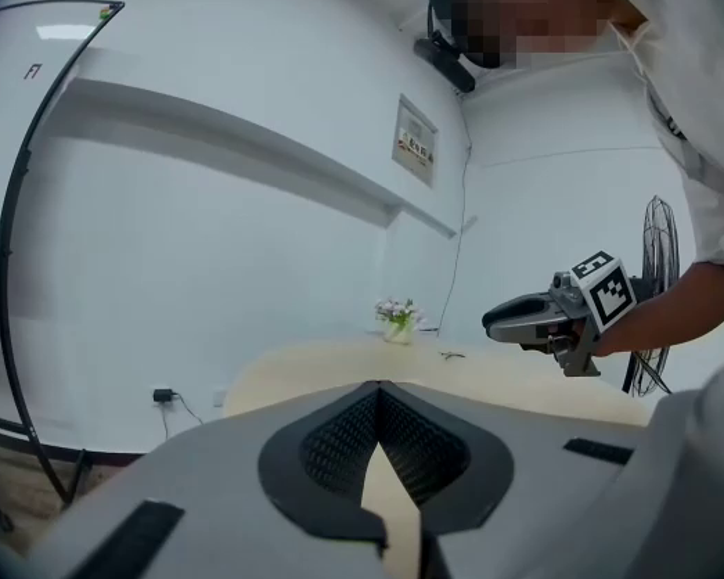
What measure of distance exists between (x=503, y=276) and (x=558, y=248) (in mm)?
434

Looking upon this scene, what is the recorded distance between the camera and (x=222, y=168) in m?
0.681

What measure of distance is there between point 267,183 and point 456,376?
3.259 ft

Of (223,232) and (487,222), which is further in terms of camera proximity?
(487,222)

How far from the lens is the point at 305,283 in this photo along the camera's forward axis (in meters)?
0.987

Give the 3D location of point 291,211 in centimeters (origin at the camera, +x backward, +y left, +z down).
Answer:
(-89.6, 32.6, -35.4)

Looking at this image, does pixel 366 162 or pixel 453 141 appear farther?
pixel 453 141

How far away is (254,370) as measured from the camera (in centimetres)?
40.1

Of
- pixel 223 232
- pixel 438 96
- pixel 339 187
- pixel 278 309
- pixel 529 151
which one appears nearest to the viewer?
pixel 223 232

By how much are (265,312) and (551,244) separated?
5.775ft

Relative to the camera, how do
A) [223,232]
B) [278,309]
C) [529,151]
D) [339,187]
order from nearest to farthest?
1. [223,232]
2. [278,309]
3. [339,187]
4. [529,151]

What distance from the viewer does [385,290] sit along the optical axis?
125.3 cm

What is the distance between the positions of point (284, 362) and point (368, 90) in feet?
4.447

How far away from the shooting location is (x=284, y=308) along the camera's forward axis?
3.078 ft

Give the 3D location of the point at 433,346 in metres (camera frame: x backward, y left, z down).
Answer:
(-0.767, -0.275, 0.224)

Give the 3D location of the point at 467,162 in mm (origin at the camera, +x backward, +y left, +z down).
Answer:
(-1539, -930, -1126)

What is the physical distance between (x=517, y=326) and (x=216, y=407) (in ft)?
3.637

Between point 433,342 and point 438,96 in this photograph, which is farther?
point 438,96

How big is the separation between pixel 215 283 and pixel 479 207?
181.5 centimetres

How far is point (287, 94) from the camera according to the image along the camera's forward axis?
25.27 inches

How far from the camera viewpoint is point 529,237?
3.917ft

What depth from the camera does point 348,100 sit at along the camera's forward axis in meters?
0.819

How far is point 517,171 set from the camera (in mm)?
1237
